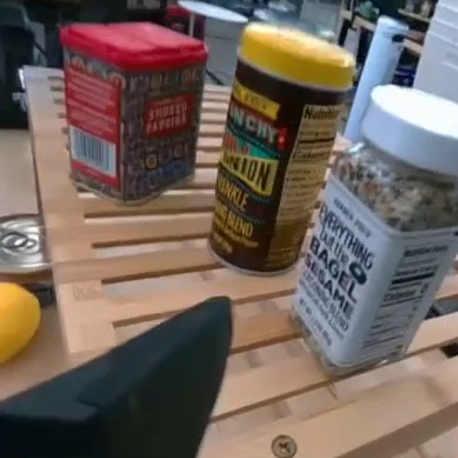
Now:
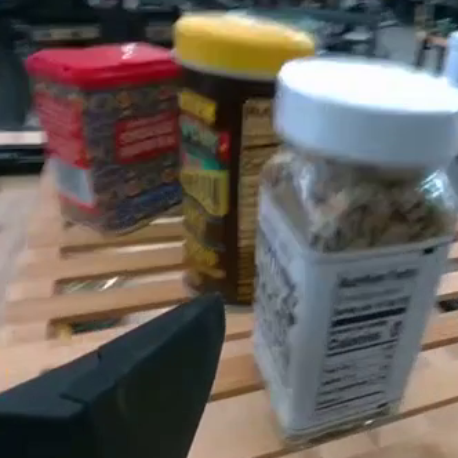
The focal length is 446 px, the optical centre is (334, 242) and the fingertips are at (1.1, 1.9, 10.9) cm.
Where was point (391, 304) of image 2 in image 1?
[427, 269]
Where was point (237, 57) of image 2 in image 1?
[304, 70]
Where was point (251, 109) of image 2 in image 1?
[307, 112]
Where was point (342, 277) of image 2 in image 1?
[407, 249]
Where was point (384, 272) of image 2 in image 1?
[430, 247]
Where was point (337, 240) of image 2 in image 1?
[410, 223]
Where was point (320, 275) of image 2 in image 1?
[394, 247]
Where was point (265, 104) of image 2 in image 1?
[317, 107]
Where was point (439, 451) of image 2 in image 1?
[435, 381]
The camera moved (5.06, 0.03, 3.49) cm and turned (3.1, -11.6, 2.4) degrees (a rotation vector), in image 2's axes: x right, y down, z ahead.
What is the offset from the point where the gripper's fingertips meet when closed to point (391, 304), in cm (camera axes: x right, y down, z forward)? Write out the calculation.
Match in image 1: (427, 269)
Lens distortion: small
With the camera's turn undone = (427, 269) rotated by (-3.1, 11.6, -2.4) degrees = (529, 290)
Shift in x = 529 − 391 = 138 px
Pixels from centre = 529 − 334 = 195 px
Depth = (focal length × move right − pixels from centre × move ahead) / shift = (446 × 5.06 − 195 × 3.49) / 138 = (2256.76 − 680.55) / 138 = 1576.21 / 138 = 11.4 cm
Right of the camera = (x − centre x) × depth / focal length = (391 − 334) × 11.4 / 446 = 1.5 cm
Down from the camera = (y − centre y) × depth / focal length = (304 − 242) × 11.4 / 446 = 1.6 cm
From the fingertips = (right, down, depth) − fingertips = (1.5, 1.6, 11.4) − (1.1, 1.9, 10.9) = (0.4, -0.3, 0.5) cm
Is that point where the fingertips would close? maybe
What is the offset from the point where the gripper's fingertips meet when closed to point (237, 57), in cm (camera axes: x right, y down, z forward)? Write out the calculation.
Match in image 1: (304, 70)
Lens distortion: small
With the camera's turn undone = (304, 70) rotated by (-3.1, 11.6, -2.4) degrees = (388, 96)
Shift in x = 388 − 237 = 151 px
Pixels from centre = 388 − 334 = 54 px
Depth = (focal length × move right − pixels from centre × move ahead) / shift = (446 × 5.06 − 54 × 3.49) / 151 = (2256.76 − 188.46) / 151 = 2068.3 / 151 = 13.7 cm
Right of the camera = (x − centre x) × depth / focal length = (237 − 334) × 13.7 / 446 = -3.0 cm
Down from the camera = (y − centre y) × depth / focal length = (57 − 242) × 13.7 / 446 = -5.7 cm
From the fingertips = (right, down, depth) − fingertips = (-3.0, -5.7, 13.7) − (1.1, 1.9, 10.9) = (-4.1, -7.6, 2.8) cm
Is that point where the fingertips would close? no
